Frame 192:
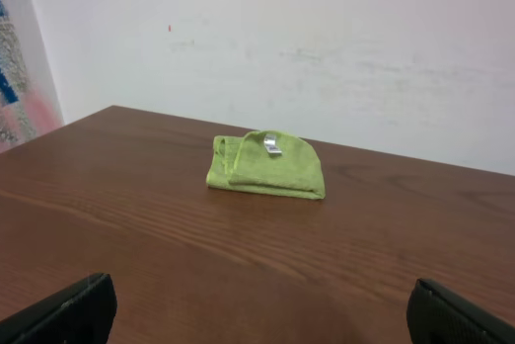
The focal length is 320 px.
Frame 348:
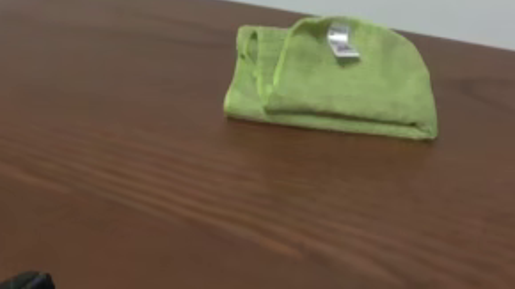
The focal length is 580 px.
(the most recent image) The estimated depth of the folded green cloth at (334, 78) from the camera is 47.0 centimetres.
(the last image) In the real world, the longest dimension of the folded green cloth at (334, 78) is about 16.3 centimetres.
